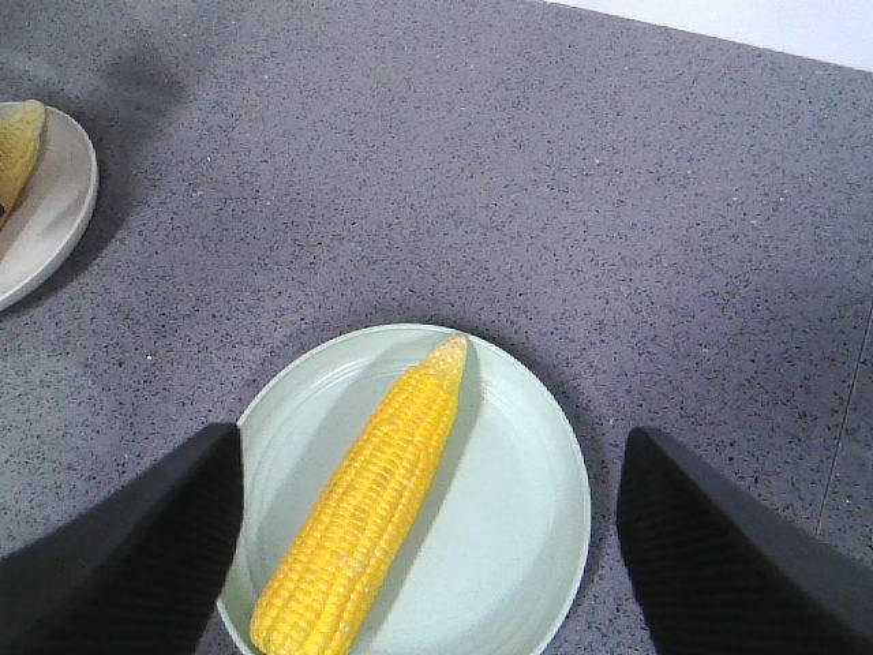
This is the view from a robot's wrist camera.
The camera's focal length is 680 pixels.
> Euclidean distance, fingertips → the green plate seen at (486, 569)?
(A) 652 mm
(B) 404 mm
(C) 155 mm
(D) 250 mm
D
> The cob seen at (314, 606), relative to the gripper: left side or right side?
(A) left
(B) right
A
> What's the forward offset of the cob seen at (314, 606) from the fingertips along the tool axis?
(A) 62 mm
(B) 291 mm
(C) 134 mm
C
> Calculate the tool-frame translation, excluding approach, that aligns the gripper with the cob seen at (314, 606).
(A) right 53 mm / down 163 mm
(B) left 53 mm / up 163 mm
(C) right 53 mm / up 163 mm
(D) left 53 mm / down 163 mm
D
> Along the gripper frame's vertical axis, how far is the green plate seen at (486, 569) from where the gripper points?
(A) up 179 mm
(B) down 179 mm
B
